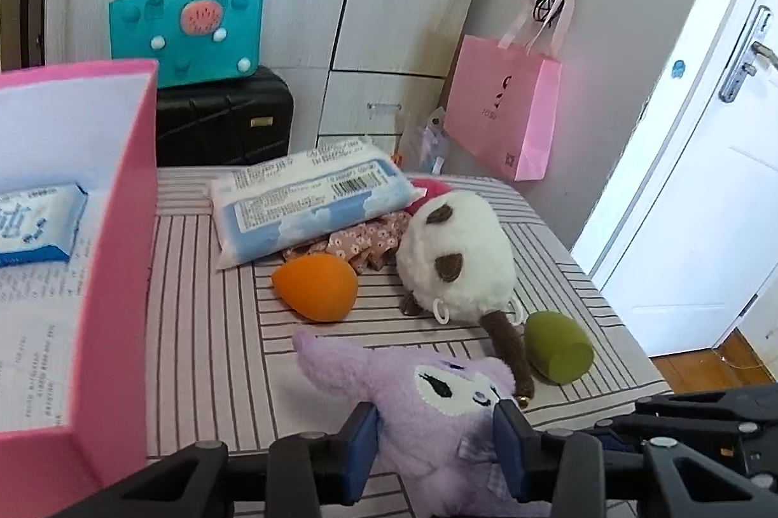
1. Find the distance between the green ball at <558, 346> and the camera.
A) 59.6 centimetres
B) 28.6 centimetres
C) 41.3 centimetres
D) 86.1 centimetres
B
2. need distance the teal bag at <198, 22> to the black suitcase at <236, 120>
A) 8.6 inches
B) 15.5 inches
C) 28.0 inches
A
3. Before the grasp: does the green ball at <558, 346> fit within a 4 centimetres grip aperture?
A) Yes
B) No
B
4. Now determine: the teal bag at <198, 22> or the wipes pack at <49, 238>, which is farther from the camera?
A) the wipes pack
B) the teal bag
B
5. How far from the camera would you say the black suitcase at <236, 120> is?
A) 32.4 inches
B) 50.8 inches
A
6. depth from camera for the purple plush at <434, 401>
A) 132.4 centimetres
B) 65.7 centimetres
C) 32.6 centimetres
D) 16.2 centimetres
D
